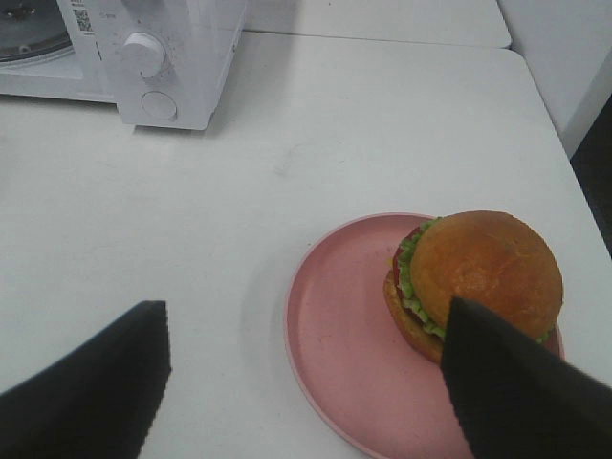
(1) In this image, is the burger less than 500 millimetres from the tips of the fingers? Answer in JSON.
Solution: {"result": true}
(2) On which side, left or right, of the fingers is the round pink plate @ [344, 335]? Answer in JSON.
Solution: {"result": "right"}
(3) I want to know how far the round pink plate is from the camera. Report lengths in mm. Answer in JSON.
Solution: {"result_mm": 379}
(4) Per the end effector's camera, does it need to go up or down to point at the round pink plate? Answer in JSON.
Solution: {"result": "down"}
